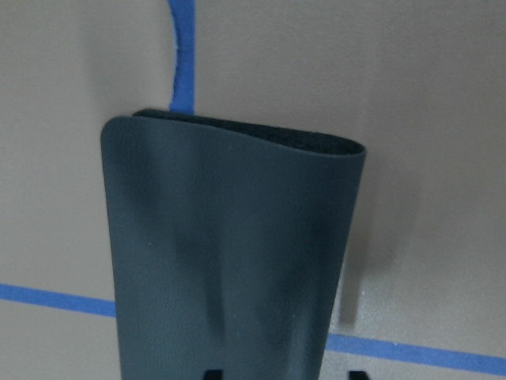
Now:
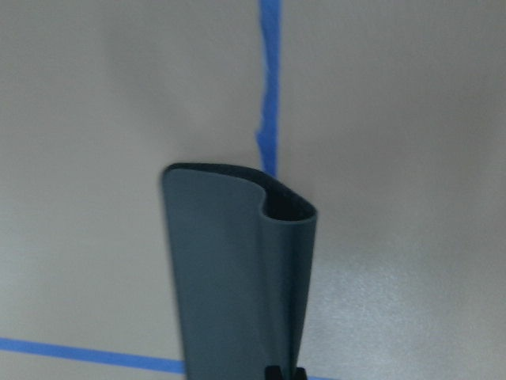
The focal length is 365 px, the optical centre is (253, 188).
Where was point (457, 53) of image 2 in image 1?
out of view
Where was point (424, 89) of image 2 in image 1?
out of view
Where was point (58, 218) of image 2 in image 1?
out of view
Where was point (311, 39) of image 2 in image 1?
out of view
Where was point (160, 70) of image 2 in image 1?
out of view
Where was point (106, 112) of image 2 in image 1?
out of view
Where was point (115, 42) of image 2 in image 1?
out of view
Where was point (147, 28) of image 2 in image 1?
out of view
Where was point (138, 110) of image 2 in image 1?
out of view
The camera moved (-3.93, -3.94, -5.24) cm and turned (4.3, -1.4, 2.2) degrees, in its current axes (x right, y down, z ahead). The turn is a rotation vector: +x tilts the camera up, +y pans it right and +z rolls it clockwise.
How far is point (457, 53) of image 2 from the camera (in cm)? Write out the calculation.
Match in image 1: out of view, so can't triangulate
Depth by eye: about 15.9 cm
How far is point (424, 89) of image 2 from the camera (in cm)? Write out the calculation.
Match in image 1: out of view, so can't triangulate
Depth by eye: about 16.6 cm
